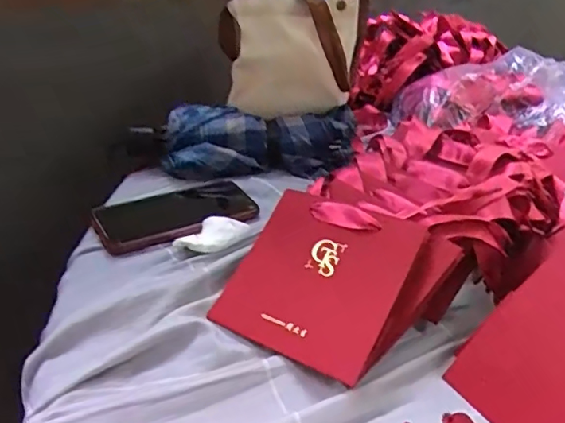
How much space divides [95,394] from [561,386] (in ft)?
1.07

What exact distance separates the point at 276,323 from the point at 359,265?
0.267 ft

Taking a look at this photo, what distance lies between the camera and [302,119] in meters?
0.66

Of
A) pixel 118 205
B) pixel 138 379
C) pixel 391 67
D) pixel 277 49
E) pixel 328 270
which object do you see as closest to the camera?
pixel 138 379

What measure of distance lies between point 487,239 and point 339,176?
5.67 inches

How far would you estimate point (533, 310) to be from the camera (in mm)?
410

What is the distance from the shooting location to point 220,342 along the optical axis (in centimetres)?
42.2

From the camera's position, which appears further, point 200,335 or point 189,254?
point 189,254

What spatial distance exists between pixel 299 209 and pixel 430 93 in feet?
1.20

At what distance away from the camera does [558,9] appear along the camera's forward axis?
1267 mm

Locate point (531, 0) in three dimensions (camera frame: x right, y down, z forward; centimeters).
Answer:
(56.1, -47.5, 120.8)

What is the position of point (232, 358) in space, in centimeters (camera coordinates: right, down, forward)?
(-3.8, 11.3, 41.3)

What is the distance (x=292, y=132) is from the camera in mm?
657

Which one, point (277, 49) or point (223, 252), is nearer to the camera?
point (223, 252)

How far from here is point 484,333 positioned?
42.0cm

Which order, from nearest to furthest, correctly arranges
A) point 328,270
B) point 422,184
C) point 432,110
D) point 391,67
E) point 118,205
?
point 328,270 → point 422,184 → point 118,205 → point 432,110 → point 391,67

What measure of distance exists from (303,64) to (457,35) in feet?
1.10

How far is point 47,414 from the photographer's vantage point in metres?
0.36

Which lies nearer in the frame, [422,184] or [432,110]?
[422,184]

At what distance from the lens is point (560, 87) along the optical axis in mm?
693

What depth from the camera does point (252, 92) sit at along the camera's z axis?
0.72m

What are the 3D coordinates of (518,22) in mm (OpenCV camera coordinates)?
(548, -439, 1247)

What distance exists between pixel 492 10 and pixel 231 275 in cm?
99.3
